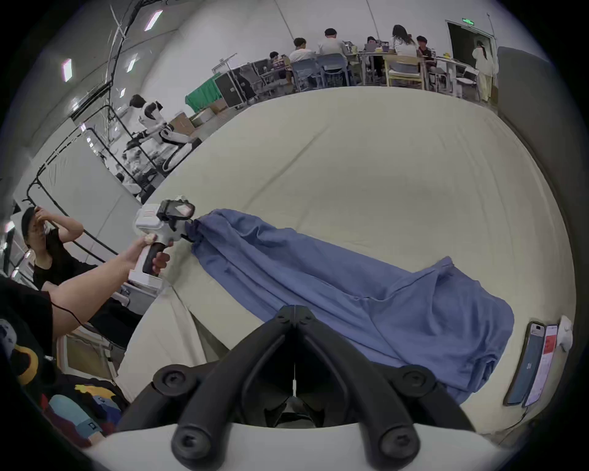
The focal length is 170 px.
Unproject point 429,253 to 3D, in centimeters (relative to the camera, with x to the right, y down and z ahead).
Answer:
(21.2, 2.7, 22.1)

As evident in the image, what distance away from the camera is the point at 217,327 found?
26.7cm

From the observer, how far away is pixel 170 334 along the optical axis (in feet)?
0.911

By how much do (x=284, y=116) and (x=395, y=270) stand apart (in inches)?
34.92

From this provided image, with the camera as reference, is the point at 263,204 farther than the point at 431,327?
Yes

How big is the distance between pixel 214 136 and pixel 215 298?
3.927 ft

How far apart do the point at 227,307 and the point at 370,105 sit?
0.887 m

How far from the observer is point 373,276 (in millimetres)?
220

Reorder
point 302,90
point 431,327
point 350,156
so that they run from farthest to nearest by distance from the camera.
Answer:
point 302,90, point 350,156, point 431,327

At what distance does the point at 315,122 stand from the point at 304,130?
0.269ft

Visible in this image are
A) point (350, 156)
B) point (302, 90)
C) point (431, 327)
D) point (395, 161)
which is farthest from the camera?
point (302, 90)

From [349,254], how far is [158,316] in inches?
17.90

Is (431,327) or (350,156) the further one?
(350,156)

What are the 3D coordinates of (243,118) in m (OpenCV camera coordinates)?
(-0.377, -0.868, 1.073)

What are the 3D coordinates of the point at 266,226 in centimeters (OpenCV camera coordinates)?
(-5.3, -1.9, 33.2)

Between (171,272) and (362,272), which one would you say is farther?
(171,272)

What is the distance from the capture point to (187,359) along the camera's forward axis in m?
0.239

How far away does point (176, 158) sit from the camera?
1.940m

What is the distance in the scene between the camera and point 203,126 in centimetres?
486.7

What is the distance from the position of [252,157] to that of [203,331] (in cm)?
55.7

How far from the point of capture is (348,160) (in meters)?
0.398

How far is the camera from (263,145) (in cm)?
60.9

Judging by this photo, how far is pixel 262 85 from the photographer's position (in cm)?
281.7
